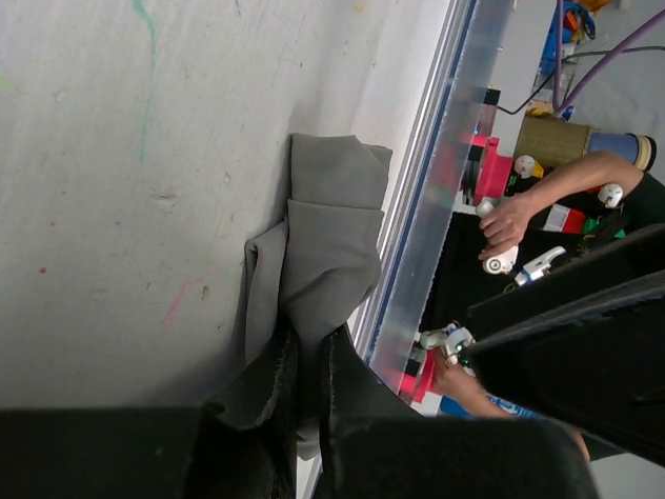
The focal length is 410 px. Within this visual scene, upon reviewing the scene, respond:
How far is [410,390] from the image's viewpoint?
32.03 inches

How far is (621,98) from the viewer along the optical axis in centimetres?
232.0

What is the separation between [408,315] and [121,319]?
48.9cm

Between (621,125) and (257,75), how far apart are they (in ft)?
9.34

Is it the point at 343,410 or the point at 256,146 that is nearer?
the point at 343,410

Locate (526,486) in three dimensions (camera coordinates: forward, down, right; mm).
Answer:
(30, 18, 14)

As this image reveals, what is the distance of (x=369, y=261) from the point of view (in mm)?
129

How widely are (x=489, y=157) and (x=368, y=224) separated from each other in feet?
3.20

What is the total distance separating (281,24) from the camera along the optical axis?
0.10 m

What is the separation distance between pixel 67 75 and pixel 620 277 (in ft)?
0.55

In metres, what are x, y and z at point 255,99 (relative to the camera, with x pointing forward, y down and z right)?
(0.097, -0.035, -0.018)

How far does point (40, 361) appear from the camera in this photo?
2.48 inches

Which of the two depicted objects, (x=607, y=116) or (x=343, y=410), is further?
(x=607, y=116)

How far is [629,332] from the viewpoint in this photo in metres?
0.09

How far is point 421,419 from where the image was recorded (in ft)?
0.11

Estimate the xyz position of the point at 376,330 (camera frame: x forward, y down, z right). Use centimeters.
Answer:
(33.7, 6.6, 3.6)

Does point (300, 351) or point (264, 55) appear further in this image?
point (300, 351)

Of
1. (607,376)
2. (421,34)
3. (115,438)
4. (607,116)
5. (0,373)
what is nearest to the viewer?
(115,438)

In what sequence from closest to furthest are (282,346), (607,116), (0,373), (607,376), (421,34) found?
(0,373)
(607,376)
(282,346)
(421,34)
(607,116)

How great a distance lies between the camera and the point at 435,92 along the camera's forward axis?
304mm

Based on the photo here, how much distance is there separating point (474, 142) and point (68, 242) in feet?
2.69

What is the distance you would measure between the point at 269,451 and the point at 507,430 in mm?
53

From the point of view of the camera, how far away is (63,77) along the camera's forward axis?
0.180ft
